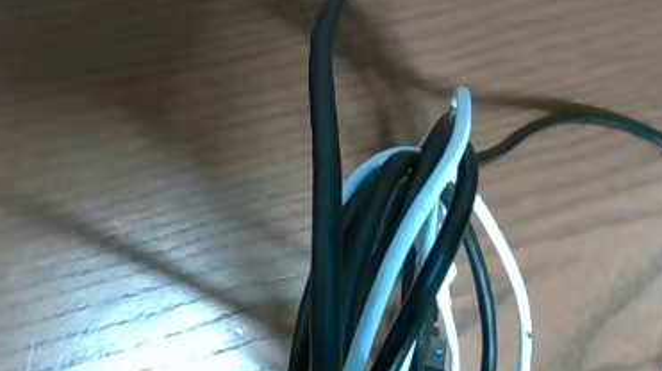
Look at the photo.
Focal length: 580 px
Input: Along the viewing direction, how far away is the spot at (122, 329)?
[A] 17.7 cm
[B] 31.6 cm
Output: [A]
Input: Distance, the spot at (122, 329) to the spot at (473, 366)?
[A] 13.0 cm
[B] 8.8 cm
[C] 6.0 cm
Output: [A]
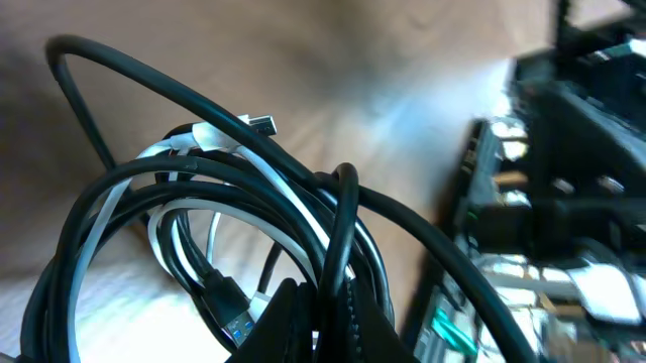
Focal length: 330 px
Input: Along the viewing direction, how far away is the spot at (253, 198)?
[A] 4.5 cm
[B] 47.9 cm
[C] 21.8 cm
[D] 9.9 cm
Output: [D]
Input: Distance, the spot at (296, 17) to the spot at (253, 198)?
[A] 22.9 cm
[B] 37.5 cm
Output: [A]
